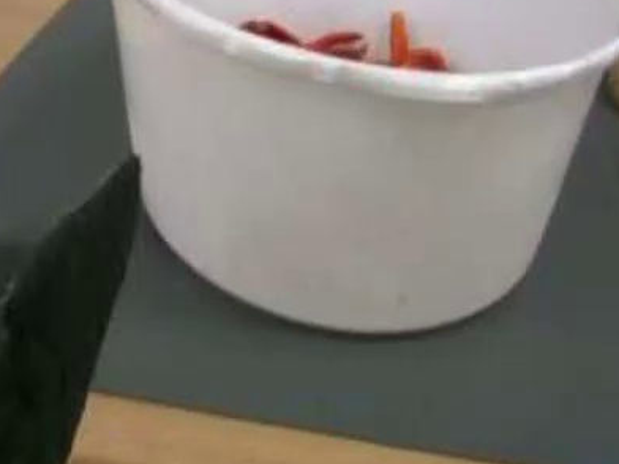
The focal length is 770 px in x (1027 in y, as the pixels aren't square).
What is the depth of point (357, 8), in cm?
42.9
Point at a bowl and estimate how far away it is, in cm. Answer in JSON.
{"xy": [359, 78], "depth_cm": 22.5}
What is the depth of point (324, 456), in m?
0.250
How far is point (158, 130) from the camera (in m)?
0.278
